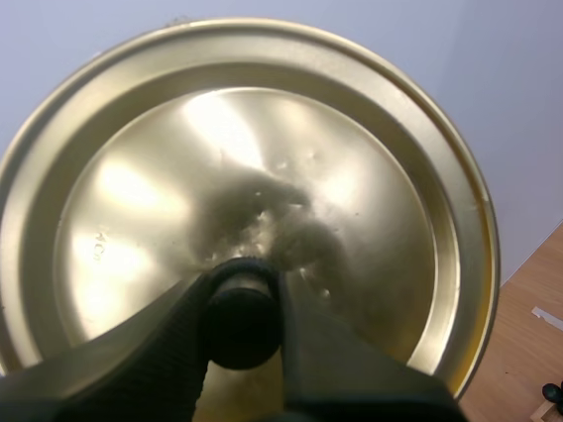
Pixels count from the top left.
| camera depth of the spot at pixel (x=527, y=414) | 48 cm |
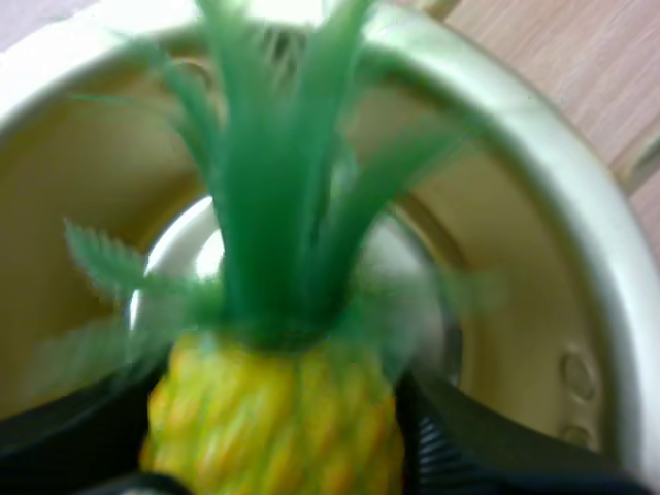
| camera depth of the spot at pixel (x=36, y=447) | 6 cm |
